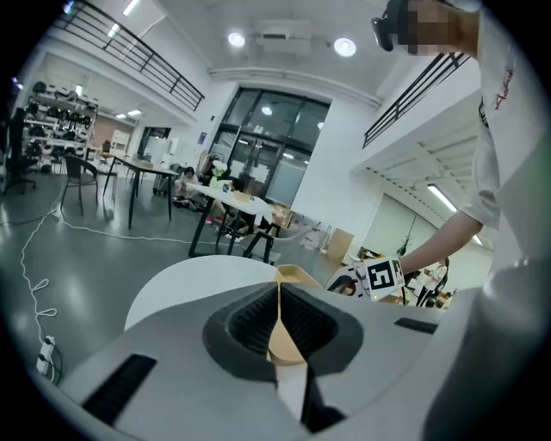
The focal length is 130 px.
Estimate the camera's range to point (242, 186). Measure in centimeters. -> 415.6 cm
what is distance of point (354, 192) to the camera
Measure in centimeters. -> 342.3 cm
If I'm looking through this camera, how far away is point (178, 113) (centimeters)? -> 298.6 cm
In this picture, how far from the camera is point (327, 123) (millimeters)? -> 3267 mm
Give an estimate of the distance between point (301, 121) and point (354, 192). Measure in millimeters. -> 2876 mm
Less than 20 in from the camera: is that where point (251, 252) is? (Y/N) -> N
